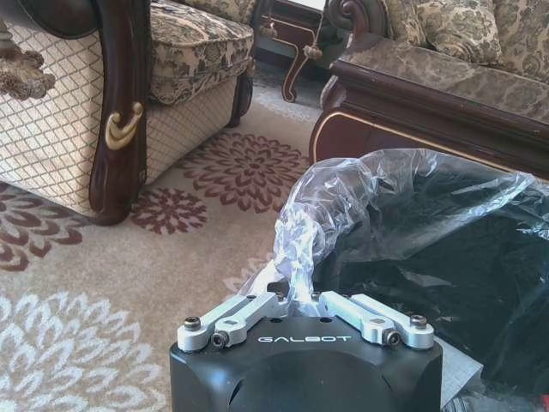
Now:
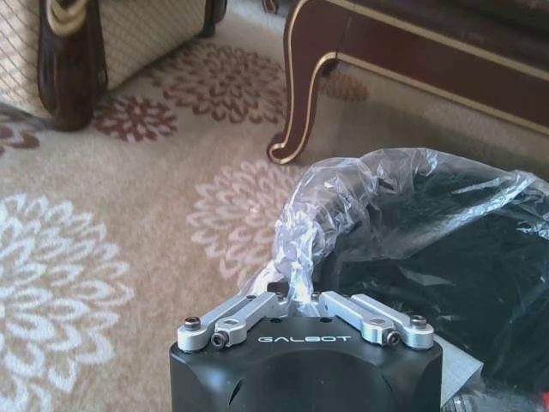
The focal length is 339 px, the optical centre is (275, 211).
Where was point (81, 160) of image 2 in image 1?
[118, 255]
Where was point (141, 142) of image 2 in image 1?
[174, 234]
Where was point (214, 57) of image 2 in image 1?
[239, 146]
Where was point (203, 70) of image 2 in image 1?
[230, 160]
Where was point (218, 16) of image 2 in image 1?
[243, 110]
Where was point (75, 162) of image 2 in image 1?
[113, 257]
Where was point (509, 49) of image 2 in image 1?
[518, 162]
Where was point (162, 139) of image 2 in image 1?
[192, 231]
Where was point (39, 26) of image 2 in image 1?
[97, 143]
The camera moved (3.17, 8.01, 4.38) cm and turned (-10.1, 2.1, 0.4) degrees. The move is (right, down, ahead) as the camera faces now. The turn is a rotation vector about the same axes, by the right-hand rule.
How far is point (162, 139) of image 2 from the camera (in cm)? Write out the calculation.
Match in image 1: (192, 231)
Lens distortion: small
With the camera's turn undone = (192, 231) rotated by (10.1, -2.1, -0.4) degrees = (178, 172)
Shift in y = 172 − 139 = 33 px
Pixels from centre = 172 − 211 = -39 px
Depth = (focal length × move down − pixels from centre × move ahead) ÷ shift = (339 × 8.01 − (-39) × 4.38) ÷ 33 = (2715.39 − (-170.82)) ÷ 33 = 2886.21 ÷ 33 = 87.5 cm
